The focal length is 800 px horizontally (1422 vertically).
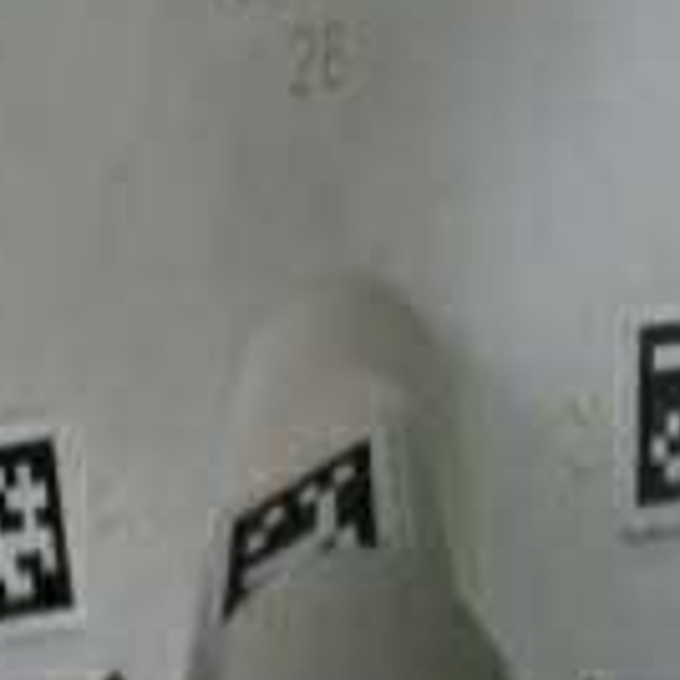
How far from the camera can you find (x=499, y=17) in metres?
0.130

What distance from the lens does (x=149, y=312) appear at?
13.9 centimetres

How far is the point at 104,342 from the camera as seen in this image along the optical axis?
5.50 inches

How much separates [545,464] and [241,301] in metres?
0.056

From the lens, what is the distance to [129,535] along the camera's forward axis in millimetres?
147

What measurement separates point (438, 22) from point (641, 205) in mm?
38

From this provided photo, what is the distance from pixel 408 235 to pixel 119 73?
2.00 inches

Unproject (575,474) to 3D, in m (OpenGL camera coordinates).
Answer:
(0.042, -0.013, -0.144)

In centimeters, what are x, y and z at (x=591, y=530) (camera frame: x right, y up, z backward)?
(4.5, -1.9, -14.6)

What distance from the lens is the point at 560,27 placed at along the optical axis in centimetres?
13.1

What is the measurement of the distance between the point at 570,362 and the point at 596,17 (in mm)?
33

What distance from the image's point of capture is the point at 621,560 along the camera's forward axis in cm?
14.7

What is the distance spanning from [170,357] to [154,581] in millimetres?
25

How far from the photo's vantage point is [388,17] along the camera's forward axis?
13.0 cm

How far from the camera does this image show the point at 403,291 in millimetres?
139

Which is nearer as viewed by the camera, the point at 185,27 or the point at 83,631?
the point at 185,27

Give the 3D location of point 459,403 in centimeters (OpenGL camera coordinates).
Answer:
(2.1, -0.6, -14.2)

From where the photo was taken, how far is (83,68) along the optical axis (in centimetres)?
13.0

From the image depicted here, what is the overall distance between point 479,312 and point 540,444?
0.018 metres
